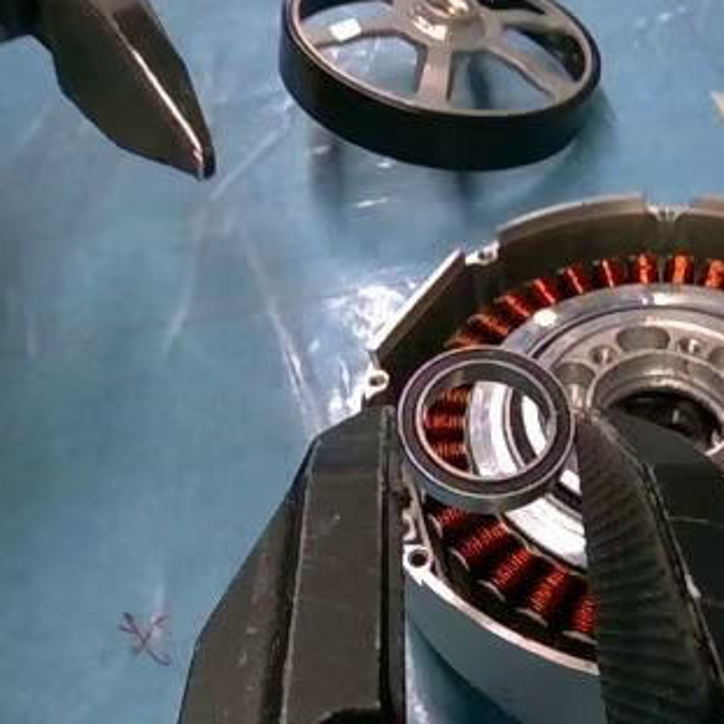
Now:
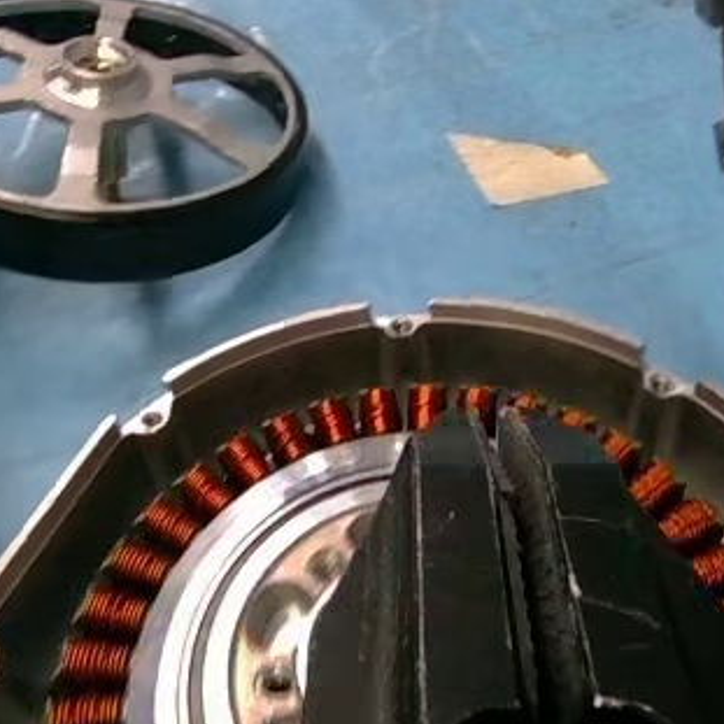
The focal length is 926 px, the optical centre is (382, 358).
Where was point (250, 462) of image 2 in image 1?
[548, 293]
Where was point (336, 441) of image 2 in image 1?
[611, 284]
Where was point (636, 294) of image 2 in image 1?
out of view
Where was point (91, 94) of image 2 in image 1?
[442, 30]
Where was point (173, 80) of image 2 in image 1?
[502, 26]
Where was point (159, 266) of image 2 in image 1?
[483, 161]
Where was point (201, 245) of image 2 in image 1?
[513, 152]
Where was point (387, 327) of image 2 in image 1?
[656, 213]
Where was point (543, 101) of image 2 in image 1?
out of view
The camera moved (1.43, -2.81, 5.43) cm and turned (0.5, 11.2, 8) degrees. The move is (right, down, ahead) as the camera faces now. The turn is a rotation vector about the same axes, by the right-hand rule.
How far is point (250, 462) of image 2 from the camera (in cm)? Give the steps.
Same point in image 1: (548, 293)
Lens distortion: small
Corrected for the turn = (548, 293) rotated by (-0.5, -11.2, -8) degrees = (356, 292)
Shift in y = 292 - 462 = -170 px
Pixels from centre = 292 - 358 = -66 px
Depth = (focal length * move down - pixels from centre * move ahead) / shift = (926 * (-2.81) - (-66) * 5.43) / (-170) = (-2602.06 - (-358.38)) / (-170) = -2243.68 / (-170) = 13.2 cm
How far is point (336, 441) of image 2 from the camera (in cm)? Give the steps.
Same point in image 1: (611, 284)
Lens distortion: small
Corrected for the turn = (611, 284) rotated by (-0.5, -11.2, -8) degrees = (414, 276)
Shift in y = 276 - 441 = -165 px
Pixels from centre = 276 - 358 = -82 px
Depth = (focal length * move down - pixels from centre * move ahead) / shift = (926 * (-2.81) - (-82) * 5.43) / (-165) = (-2602.06 - (-445.26)) / (-165) = -2156.8 / (-165) = 13.1 cm
